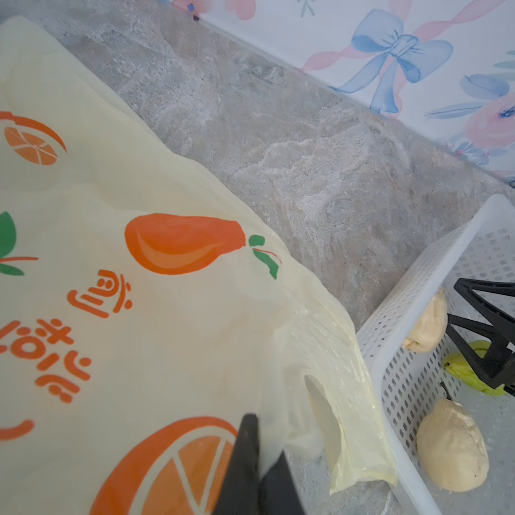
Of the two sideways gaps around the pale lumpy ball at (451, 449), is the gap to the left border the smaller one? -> No.
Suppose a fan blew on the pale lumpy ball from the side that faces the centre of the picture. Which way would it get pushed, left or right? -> Right.
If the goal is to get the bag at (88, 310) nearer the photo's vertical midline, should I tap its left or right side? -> Left.
